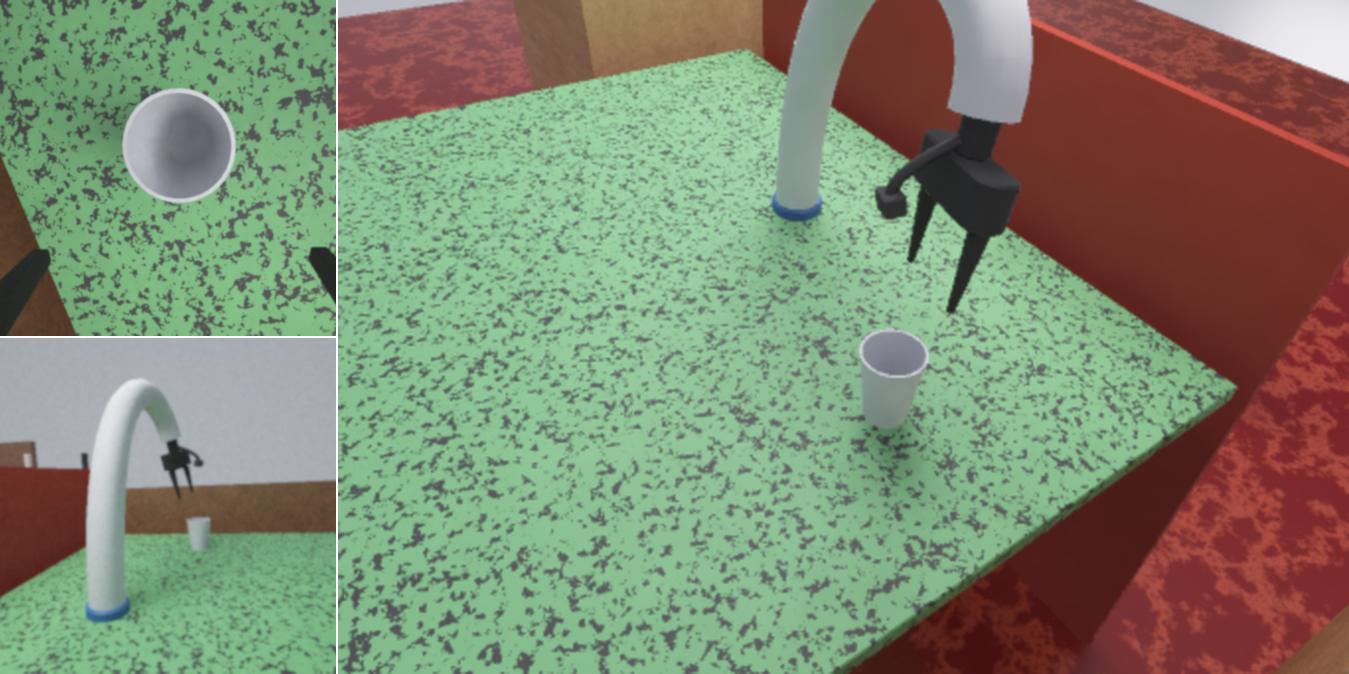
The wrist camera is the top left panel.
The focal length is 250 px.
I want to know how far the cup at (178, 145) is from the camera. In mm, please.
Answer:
Approximately 291 mm.
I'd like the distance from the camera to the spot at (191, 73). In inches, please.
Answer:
Maybe 11.0 in.
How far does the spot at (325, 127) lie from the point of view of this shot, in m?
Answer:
Looks like 0.265 m.
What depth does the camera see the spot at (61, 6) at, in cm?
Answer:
Its depth is about 29.3 cm.
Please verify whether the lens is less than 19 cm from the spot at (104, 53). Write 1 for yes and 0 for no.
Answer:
0
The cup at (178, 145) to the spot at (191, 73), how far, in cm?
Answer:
They're about 8.2 cm apart.
